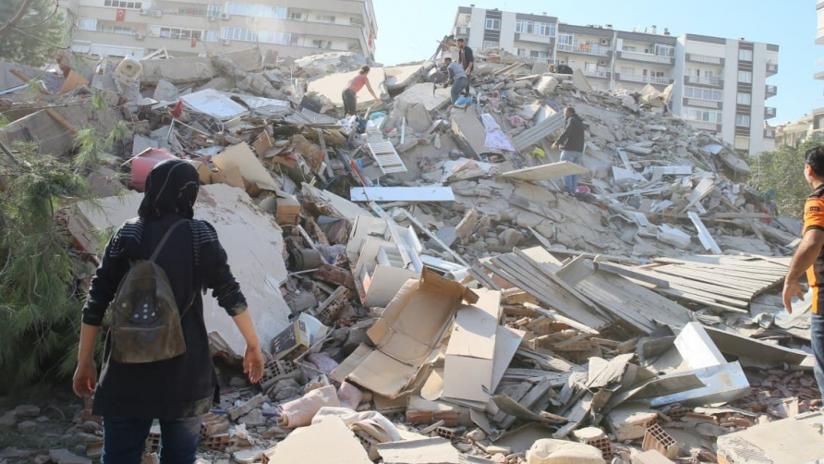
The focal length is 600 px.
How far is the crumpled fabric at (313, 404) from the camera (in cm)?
347.5
